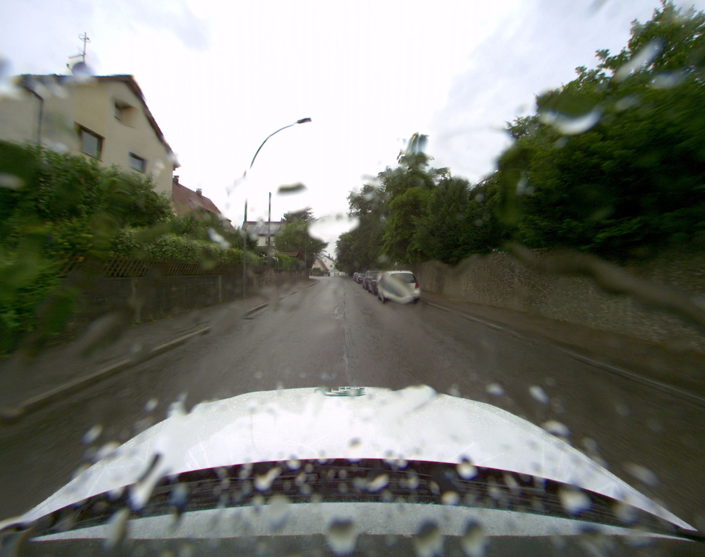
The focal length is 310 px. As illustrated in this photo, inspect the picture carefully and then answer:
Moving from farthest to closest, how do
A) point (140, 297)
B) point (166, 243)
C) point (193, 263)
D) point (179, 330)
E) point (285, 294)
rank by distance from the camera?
point (285, 294) → point (193, 263) → point (166, 243) → point (140, 297) → point (179, 330)

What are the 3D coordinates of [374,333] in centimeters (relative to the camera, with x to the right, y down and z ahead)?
(51, 135, 781)

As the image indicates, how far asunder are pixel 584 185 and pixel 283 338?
7581 millimetres

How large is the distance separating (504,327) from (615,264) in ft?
9.45

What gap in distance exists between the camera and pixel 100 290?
7.06 metres

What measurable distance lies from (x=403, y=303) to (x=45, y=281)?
1265cm

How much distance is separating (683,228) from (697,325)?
5.71ft

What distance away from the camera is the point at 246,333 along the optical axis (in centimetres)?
780

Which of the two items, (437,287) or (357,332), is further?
(437,287)

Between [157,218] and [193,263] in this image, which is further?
[157,218]

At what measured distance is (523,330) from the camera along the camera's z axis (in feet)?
24.9

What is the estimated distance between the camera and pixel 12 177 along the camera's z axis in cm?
664

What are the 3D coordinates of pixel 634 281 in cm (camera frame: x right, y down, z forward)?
(615, 5, 720)

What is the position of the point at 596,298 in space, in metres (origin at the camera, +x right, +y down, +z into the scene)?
(6.09, 0.49, 8.23)

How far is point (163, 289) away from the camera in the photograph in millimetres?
9612

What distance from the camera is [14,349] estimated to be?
5030 mm

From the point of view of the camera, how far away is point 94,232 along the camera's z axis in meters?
6.91

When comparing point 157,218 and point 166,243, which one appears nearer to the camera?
point 166,243

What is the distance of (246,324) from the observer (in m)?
9.26

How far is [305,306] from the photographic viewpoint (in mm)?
13633

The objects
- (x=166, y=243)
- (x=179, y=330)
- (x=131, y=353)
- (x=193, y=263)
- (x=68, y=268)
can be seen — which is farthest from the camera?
(x=193, y=263)

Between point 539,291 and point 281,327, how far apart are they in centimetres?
823

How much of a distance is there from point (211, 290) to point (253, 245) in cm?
976
